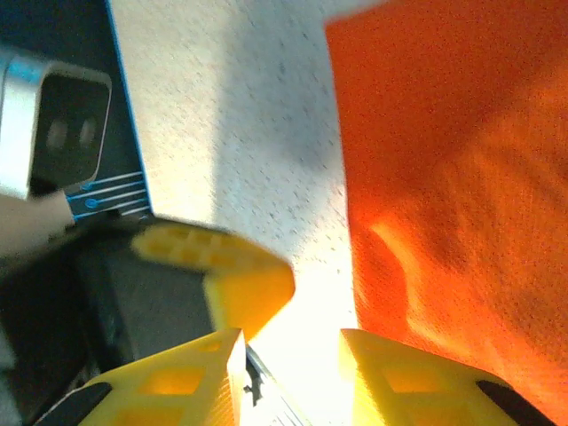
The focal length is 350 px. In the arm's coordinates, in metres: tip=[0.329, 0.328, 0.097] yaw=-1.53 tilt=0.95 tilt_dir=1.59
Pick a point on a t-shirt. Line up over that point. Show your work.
T-shirt: at (461, 160)
Going straight down, the gripper lands at: (458, 250)
Error right in the picture ≈ -0.007 m
Error up in the picture ≈ 0.035 m
Picture right, in the arm's axes = (cos(yaw), sin(yaw)) = (cos(-1.53), sin(-1.53)) = (0.041, -0.999)
Picture up, in the arm's axes = (-sin(yaw), cos(yaw)) = (0.999, 0.041)
Move = error right * picture right + error up * picture up = -0.007 * (0.041, -0.999) + 0.035 * (0.999, 0.041) = (0.035, 0.008) m
New position = tip + move = (0.329, 0.328) + (0.035, 0.008) = (0.364, 0.336) m
Distance to move = sqrt(0.035^2 + 0.008^2) = 0.036 m
Lined up to begin with (within 0.02 m)? 0.036 >= 0.02, so no
